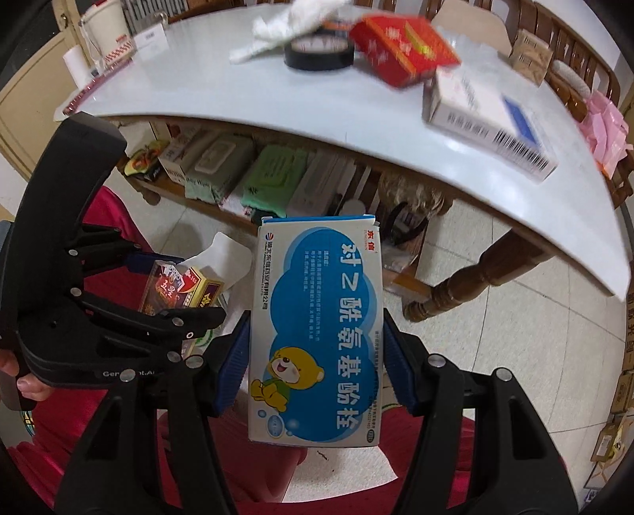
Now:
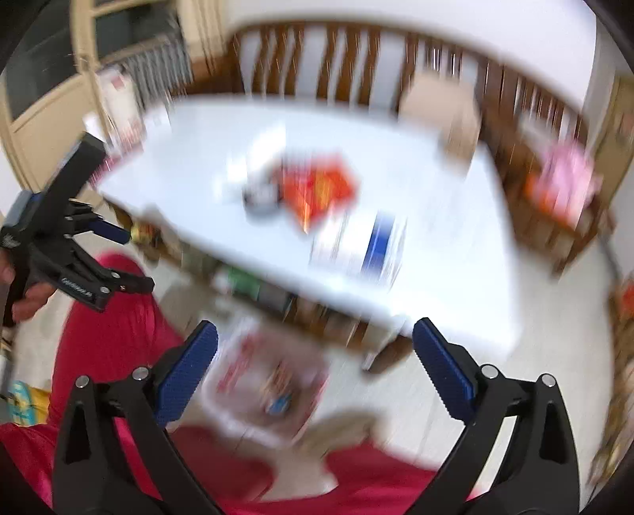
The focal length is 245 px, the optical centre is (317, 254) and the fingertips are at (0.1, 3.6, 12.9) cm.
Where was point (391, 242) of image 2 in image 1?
[536, 132]
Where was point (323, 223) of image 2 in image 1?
[435, 81]
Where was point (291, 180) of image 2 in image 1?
[374, 23]
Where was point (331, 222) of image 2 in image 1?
[446, 82]
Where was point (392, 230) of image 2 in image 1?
[528, 119]
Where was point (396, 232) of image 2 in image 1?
[534, 124]
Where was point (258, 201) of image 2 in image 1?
[312, 50]
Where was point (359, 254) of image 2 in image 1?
[507, 129]
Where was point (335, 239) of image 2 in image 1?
[465, 100]
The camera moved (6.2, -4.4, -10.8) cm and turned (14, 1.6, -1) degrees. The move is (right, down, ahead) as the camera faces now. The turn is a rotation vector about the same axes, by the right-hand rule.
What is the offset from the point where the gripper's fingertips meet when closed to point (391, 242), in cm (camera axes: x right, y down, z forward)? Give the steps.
Match in image 1: (536, 132)
Lens distortion: too large to triangulate
Depth ≈ 23.8 cm
Right of the camera ≈ 7.5 cm
Down from the camera ≈ -1.2 cm
From the fingertips = (right, down, depth) - fingertips = (7.5, -1.2, 23.8) - (0.1, 3.6, 12.9) = (7.4, -4.8, 10.9) cm
Between the fingers? no
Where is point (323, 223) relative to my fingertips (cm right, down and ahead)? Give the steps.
Match in image 1: (435, 81)
Lens distortion: too large to triangulate
Depth ≈ 25.1 cm
Right of the camera = (x - centre x) · depth / focal length = (323 - 317) · 25.1 / 245 = 0.6 cm
Down from the camera = (y - centre y) · depth / focal length = (223 - 254) · 25.1 / 245 = -3.2 cm
From the fingertips = (right, down, depth) - fingertips = (0.6, -3.2, 25.1) - (0.1, 3.6, 12.9) = (0.5, -6.8, 12.2) cm
Between the fingers? no
